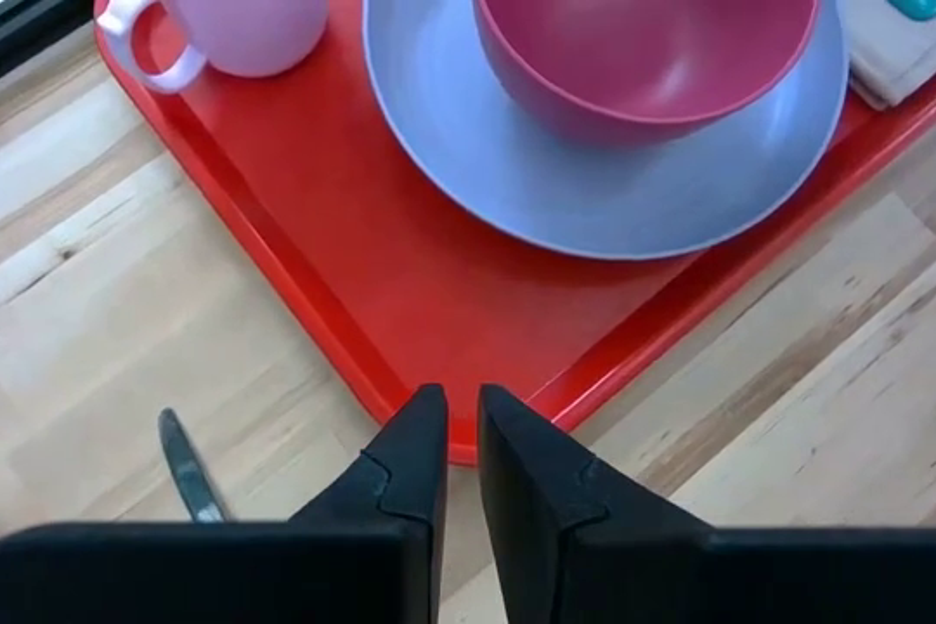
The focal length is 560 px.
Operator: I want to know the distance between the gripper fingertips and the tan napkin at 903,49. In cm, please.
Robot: roughly 36.8 centimetres
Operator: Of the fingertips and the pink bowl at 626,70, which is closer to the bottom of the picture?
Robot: the fingertips
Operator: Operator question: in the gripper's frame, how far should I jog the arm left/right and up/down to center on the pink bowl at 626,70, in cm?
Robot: right 10.1 centimetres / up 7.7 centimetres
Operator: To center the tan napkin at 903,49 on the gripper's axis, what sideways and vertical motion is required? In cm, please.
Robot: right 25.9 centimetres / up 8.9 centimetres
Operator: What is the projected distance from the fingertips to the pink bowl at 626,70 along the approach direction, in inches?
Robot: roughly 9.0 inches
